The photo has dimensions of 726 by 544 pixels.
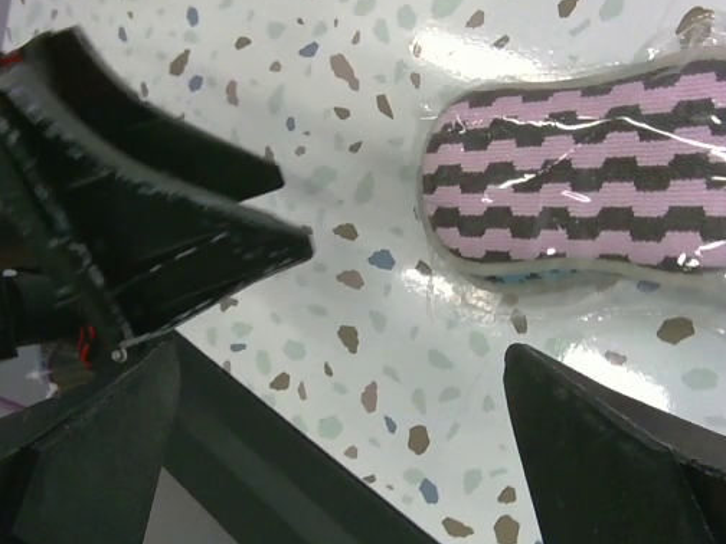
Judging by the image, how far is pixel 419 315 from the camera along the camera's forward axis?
342 mm

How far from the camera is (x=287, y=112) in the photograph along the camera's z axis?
1.274 feet

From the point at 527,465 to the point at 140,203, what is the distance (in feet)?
0.470

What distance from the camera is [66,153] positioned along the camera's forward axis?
17.2 cm

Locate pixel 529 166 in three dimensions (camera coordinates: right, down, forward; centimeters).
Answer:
(7.2, -4.6, 25.0)

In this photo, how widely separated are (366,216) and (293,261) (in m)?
0.145

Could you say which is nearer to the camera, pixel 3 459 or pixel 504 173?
pixel 3 459

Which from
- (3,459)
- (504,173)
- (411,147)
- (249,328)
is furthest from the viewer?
(249,328)

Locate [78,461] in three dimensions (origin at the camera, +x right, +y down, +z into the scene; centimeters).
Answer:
(-4.7, 3.1, 9.1)

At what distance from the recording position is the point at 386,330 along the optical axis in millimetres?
354

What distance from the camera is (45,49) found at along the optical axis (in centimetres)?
22.6

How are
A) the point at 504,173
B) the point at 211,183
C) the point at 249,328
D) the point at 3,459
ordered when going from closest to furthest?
1. the point at 3,459
2. the point at 504,173
3. the point at 211,183
4. the point at 249,328

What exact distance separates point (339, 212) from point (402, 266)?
58mm

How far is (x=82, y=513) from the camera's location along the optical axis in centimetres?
9.2

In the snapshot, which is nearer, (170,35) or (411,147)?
(411,147)

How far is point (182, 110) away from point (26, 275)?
189 mm

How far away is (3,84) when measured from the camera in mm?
165

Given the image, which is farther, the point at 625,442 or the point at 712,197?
the point at 712,197

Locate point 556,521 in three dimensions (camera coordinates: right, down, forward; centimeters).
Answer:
(3.9, 5.0, 11.3)

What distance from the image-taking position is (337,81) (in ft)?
1.200

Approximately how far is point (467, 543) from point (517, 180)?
0.215 metres

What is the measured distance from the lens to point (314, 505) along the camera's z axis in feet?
1.260

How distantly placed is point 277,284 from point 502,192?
0.193 meters
